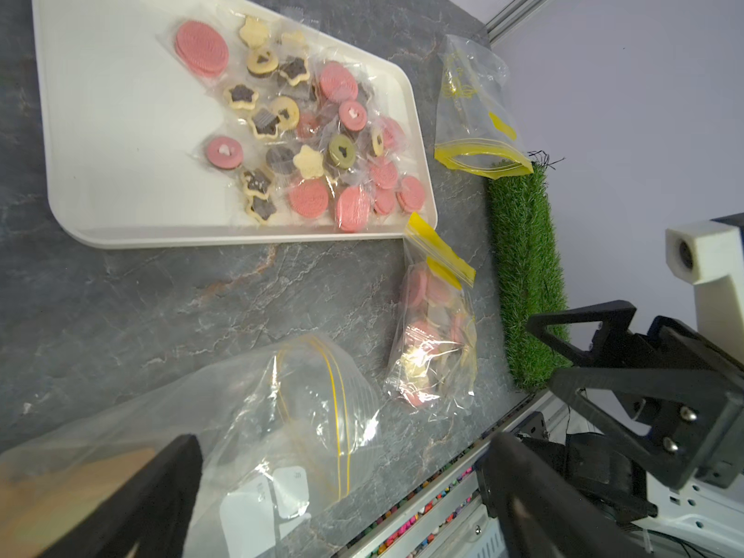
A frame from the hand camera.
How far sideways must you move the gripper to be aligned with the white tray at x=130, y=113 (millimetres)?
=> Left: 162 mm.
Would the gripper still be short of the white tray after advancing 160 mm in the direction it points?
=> Yes.
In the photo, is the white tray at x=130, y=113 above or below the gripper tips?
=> Above.
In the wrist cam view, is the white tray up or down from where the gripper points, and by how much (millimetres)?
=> Up: 83 mm.
